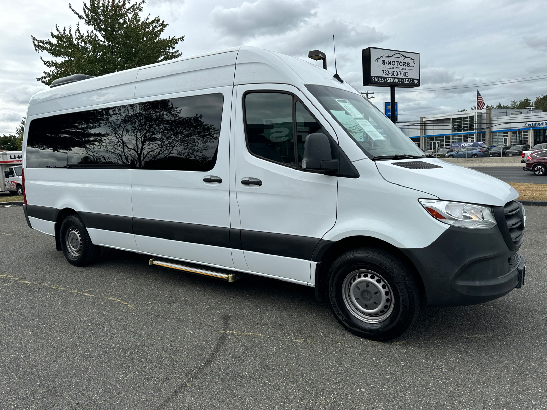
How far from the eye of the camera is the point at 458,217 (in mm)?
3029

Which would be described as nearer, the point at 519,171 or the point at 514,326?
the point at 514,326

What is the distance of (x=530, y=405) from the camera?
8.32 feet

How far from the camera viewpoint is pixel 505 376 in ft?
9.43

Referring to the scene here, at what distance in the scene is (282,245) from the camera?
383 cm

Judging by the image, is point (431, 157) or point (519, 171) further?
point (519, 171)

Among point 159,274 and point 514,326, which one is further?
point 159,274

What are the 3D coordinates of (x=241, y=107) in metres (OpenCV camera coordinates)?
(-0.31, -0.95, 4.05)

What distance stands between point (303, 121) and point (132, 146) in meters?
2.40

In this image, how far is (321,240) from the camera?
3.58 meters

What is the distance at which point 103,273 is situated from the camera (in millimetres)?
5660

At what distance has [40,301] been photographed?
4637mm

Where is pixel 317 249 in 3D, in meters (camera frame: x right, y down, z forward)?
(0.38, 0.38, 3.61)

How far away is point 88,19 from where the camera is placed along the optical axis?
14758 millimetres

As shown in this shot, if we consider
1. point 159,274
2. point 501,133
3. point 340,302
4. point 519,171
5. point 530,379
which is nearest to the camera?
point 530,379

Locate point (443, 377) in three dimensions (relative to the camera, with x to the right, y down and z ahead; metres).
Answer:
(1.18, 1.20, 2.89)

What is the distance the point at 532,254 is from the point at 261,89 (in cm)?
467

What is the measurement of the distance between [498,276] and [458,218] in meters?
0.58

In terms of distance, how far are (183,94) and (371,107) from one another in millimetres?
2019

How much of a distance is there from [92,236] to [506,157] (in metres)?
35.4

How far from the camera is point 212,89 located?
14.0 ft

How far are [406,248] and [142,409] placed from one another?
2138 mm

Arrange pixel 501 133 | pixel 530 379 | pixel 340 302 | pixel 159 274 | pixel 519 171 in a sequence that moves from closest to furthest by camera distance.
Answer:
pixel 530 379
pixel 340 302
pixel 159 274
pixel 519 171
pixel 501 133
